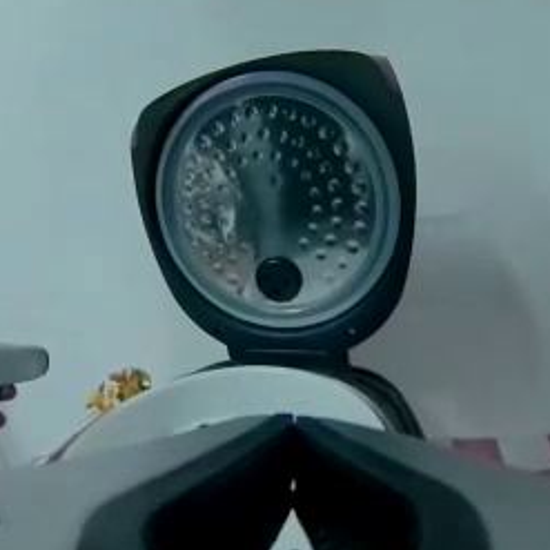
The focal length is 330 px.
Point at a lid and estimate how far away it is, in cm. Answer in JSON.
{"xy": [275, 170], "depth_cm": 28.8}
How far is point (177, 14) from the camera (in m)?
0.416
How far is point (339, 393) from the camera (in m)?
0.265
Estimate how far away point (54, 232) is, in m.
0.573
